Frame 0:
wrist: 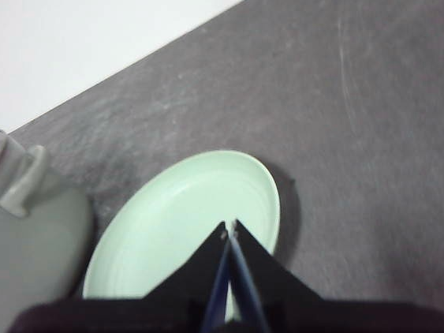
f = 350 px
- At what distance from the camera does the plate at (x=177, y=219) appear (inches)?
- 14.3 inches
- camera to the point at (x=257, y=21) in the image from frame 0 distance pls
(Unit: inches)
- 23.8 inches
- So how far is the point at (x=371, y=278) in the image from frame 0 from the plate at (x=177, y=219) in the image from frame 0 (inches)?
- 7.7 inches
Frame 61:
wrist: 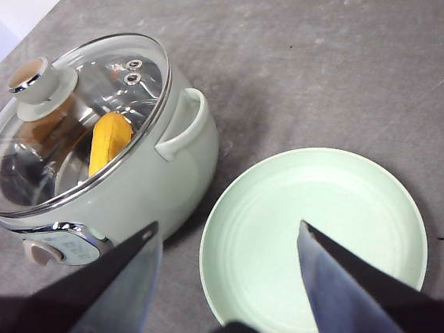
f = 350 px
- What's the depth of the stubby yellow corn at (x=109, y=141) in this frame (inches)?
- 16.2 inches
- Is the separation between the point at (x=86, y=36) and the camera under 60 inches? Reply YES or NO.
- YES
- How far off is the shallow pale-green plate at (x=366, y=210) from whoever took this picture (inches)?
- 12.9 inches
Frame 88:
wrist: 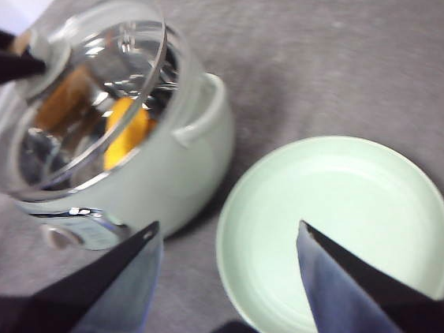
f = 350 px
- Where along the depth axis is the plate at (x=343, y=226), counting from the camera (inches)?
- 12.8 inches
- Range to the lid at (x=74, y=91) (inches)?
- 16.7 inches
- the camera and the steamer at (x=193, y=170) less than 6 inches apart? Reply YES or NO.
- NO
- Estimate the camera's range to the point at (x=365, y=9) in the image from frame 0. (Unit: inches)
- 17.7 inches
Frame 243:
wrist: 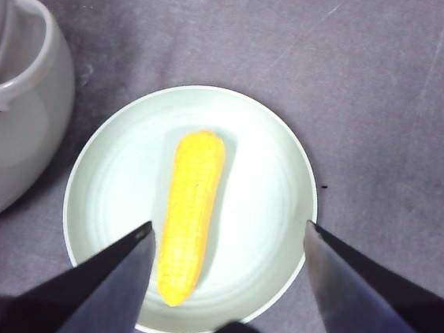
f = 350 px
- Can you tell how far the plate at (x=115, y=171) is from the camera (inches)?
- 12.2 inches
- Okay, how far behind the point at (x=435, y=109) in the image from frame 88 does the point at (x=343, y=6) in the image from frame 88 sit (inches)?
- 5.4 inches
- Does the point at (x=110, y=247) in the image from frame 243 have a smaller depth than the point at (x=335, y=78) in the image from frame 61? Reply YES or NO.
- YES
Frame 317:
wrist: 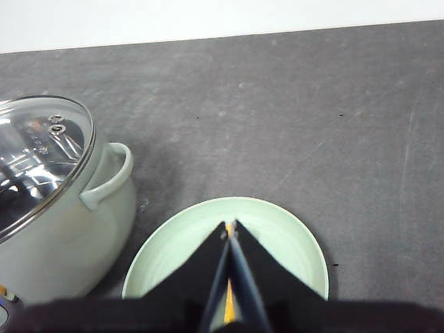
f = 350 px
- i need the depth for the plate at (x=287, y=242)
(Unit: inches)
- 14.8 inches
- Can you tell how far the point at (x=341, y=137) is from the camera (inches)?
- 19.0 inches
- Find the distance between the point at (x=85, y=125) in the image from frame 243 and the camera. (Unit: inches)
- 13.1 inches
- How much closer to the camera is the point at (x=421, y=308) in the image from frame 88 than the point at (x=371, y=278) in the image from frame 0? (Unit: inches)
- 6.5 inches
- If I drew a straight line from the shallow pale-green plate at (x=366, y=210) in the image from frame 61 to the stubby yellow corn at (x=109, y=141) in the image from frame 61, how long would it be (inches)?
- 11.2 inches
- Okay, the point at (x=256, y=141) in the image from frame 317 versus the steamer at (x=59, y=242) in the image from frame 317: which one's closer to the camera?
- The steamer at (x=59, y=242) in the image from frame 317
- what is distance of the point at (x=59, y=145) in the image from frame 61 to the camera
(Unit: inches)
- 17.5 inches
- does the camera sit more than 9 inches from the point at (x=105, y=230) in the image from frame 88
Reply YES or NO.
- YES
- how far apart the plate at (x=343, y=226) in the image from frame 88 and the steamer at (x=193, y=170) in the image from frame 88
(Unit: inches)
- 5.9 inches
